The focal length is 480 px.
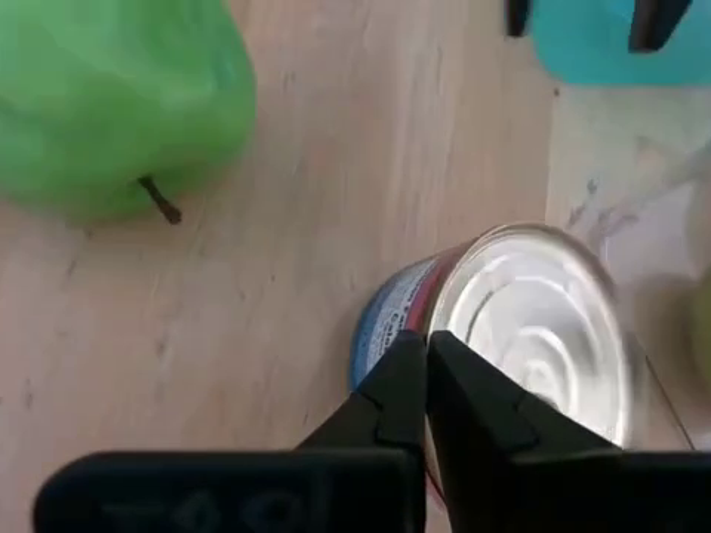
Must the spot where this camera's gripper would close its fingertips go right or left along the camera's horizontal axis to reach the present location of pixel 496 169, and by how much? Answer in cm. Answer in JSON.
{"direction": "right", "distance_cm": 4.8}

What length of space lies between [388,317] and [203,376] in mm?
64

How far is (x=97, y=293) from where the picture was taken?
15.6cm

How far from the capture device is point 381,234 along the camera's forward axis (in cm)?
18.6

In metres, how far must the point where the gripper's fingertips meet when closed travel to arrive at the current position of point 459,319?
0.023

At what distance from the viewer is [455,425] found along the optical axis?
0.247ft

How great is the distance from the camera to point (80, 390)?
147 mm

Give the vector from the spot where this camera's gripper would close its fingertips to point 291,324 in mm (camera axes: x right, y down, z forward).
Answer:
(-37, 2, 59)

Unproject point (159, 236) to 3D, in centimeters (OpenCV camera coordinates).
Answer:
(-6.7, -1.0, 16.6)

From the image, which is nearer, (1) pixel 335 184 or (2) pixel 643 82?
(1) pixel 335 184

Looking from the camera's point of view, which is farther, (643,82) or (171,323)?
(643,82)

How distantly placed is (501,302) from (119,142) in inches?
4.16

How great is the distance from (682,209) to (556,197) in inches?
2.92

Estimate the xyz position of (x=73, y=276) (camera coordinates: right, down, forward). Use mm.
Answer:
(-90, 3, 155)

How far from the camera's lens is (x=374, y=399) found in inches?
2.76

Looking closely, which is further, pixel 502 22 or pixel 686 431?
pixel 502 22

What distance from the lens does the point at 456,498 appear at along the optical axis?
0.076 m

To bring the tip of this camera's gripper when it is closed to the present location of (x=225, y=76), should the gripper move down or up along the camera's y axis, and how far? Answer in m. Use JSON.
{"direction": "up", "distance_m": 0.068}

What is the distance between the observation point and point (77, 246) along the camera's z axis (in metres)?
0.158

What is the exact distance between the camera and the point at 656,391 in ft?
0.644

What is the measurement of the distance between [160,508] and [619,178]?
245 millimetres

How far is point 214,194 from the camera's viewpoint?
17.5 centimetres

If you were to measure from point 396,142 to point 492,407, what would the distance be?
0.497 feet

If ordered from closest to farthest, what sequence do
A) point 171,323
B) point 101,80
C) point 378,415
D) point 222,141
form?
point 378,415 < point 101,80 < point 222,141 < point 171,323

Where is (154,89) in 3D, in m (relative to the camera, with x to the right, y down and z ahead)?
(-0.046, -0.041, 0.111)

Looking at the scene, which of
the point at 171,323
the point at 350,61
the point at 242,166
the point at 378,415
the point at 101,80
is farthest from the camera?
the point at 350,61

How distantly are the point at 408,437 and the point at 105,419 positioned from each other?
0.401 feet
